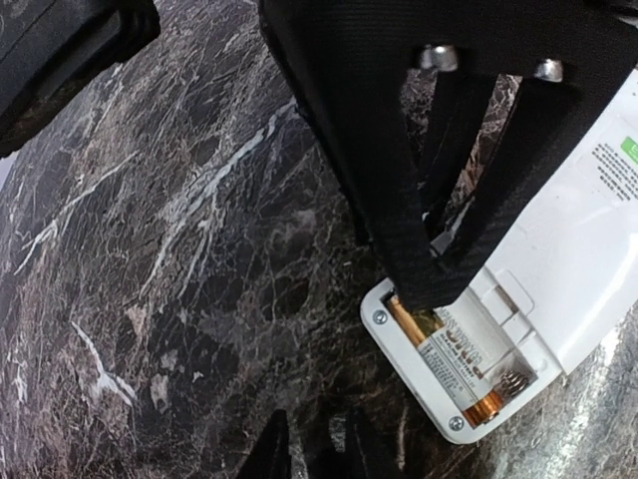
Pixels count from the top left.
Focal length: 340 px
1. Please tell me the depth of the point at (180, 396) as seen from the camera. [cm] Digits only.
12.1
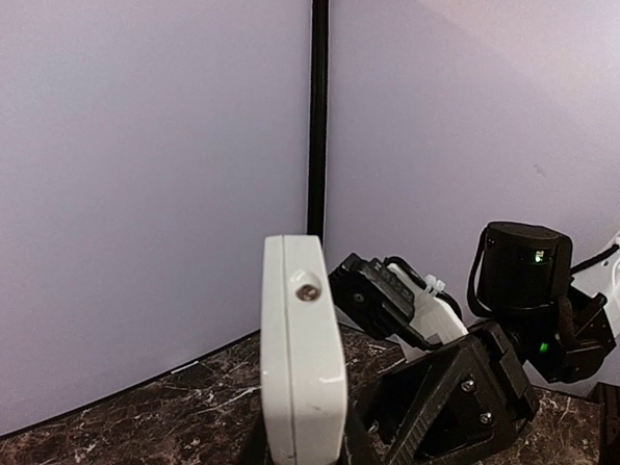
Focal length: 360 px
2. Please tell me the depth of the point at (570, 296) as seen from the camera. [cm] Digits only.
25.3
